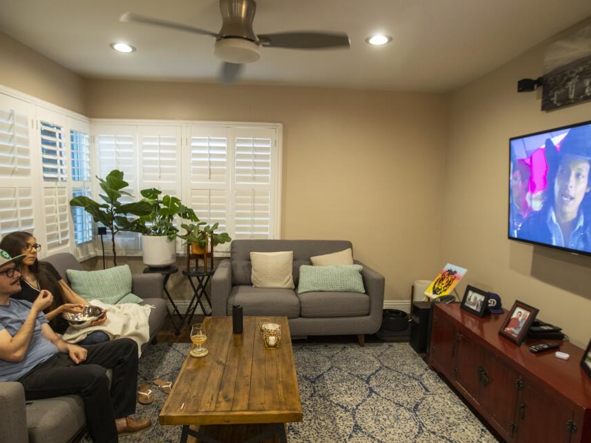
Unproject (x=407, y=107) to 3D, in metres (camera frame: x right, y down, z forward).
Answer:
(1.30, -1.31, 4.32)

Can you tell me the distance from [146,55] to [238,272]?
221cm

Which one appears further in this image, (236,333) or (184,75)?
(184,75)

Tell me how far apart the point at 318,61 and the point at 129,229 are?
2.43 metres

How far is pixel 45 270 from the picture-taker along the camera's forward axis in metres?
2.57

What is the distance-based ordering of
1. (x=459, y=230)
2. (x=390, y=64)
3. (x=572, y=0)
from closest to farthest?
1. (x=572, y=0)
2. (x=390, y=64)
3. (x=459, y=230)

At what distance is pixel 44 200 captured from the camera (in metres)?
3.24

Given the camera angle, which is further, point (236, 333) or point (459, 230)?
point (459, 230)

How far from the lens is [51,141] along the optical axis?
3.40 metres

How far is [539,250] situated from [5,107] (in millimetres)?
4112

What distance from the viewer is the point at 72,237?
3.72m

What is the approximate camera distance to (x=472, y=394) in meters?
2.44

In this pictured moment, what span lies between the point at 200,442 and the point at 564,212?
8.34 ft

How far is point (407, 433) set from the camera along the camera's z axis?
2.24 m

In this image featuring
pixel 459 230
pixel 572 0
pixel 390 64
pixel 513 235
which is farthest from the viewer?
pixel 459 230

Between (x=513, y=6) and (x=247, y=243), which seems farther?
(x=247, y=243)

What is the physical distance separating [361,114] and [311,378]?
2.91 m

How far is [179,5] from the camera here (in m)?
2.37

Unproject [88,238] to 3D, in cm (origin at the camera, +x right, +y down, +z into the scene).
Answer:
(-225, 19, 405)

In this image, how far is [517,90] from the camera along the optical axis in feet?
9.89

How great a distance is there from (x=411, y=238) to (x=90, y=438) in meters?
3.64

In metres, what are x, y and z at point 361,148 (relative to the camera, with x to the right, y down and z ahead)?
(0.77, -0.84, 4.34)

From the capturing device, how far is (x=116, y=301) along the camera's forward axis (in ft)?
10.0
